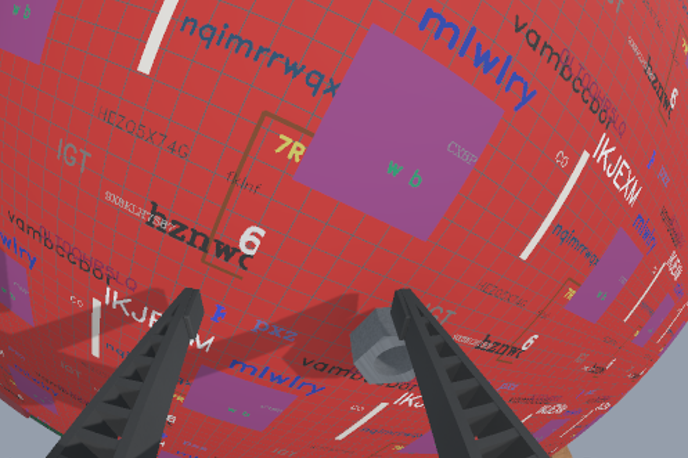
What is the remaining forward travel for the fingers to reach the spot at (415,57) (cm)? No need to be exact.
Still 1 cm.

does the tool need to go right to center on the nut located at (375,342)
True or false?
true

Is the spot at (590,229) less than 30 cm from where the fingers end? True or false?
true

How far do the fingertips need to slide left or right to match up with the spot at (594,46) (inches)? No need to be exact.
Approximately 5 in right.

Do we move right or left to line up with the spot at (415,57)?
Right, as far as I can tell.

